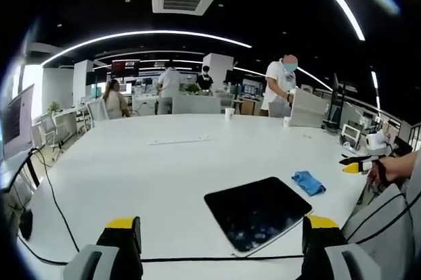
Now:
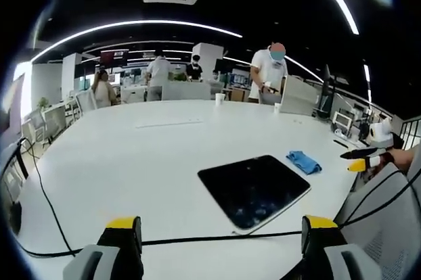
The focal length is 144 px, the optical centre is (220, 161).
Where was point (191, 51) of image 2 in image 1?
[201, 61]
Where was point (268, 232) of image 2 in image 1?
[265, 256]
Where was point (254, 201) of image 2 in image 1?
[254, 226]
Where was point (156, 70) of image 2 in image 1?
[167, 81]
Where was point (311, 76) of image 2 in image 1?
[320, 85]
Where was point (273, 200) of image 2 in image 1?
[274, 224]
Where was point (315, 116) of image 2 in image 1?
[324, 128]
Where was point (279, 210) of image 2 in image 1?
[278, 234]
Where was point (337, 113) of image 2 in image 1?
[346, 126]
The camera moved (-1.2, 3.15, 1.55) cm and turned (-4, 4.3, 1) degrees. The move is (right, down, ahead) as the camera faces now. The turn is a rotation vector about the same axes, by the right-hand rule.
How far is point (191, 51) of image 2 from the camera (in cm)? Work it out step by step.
In image 1: (201, 61)
Lens distortion: too large to triangulate
Depth by eye ≈ 431.2 cm
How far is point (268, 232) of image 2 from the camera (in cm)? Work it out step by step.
In image 1: (265, 256)
Lens distortion: too large to triangulate
Depth by eye ≈ 19.5 cm
